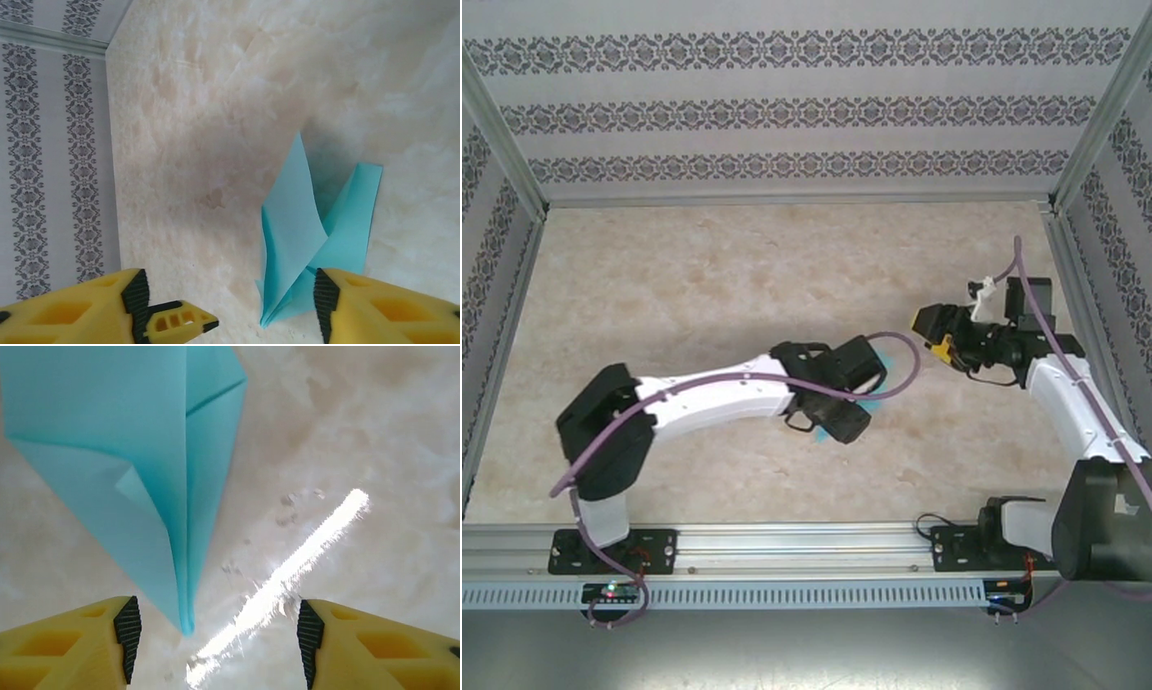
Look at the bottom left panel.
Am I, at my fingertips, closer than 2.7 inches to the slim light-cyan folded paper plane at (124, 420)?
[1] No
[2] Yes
1
